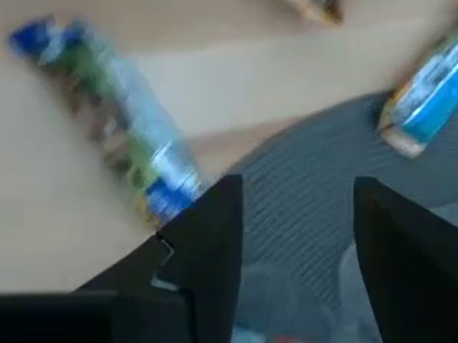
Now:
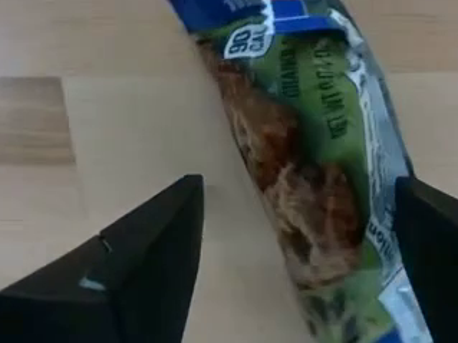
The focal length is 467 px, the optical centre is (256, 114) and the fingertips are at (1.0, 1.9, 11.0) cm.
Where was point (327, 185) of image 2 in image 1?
[104, 105]
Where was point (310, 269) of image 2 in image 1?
[105, 148]
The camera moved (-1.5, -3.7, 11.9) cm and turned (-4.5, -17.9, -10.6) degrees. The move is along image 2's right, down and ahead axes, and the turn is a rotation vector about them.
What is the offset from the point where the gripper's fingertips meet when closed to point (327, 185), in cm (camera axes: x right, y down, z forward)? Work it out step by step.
Same point in image 1: (104, 105)
Lens distortion: small
With the camera's turn undone = (104, 105) rotated by (4.5, 17.9, 10.6) degrees = (261, 56)
Parallax in y = 56 - 185 = -129 px
Pixels from centre = 56 - 114 = -58 px
Depth = (focal length * move down - pixels from centre * move ahead) / parallax = (467 * (-3.7) - (-58) * 11.9) / (-129) = (-1727.9 - (-690.2)) / (-129) = -1037.7 / (-129) = 8.0 cm
Right of the camera = (x - centre x) * depth / focal length = (327 - 256) * 8.0 / 467 = 1.2 cm
Down from the camera = (y - centre y) * depth / focal length = (185 - 114) * 8.0 / 467 = 1.2 cm
Offset = (right, down, depth) - fingertips = (1.2, 1.2, 8.0) - (1.0, 1.9, 11.0) = (0.2, -0.7, -3.0) cm
Between the fingers? maybe
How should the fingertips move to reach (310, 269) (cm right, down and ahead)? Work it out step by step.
Same point in image 1: (105, 148)
Lens distortion: small
With the camera's turn undone = (105, 148) rotated by (4.5, 17.9, 10.6) degrees = (255, 97)
Parallax in y = 97 - 269 = -172 px
Pixels from centre = 97 - 114 = -17 px
Depth = (focal length * move down - pixels from centre * move ahead) / parallax = (467 * (-3.7) - (-17) * 11.9) / (-172) = (-1727.9 - (-202.3)) / (-172) = -1525.6 / (-172) = 8.9 cm
Right of the camera = (x - centre x) * depth / focal length = (310 - 256) * 8.9 / 467 = 1.0 cm
Down from the camera = (y - centre y) * depth / focal length = (269 - 114) * 8.9 / 467 = 3.0 cm
Offset = (right, down, depth) - fingertips = (1.0, 3.0, 8.9) - (1.0, 1.9, 11.0) = (0.0, 1.1, -2.1) cm
Between the fingers? yes
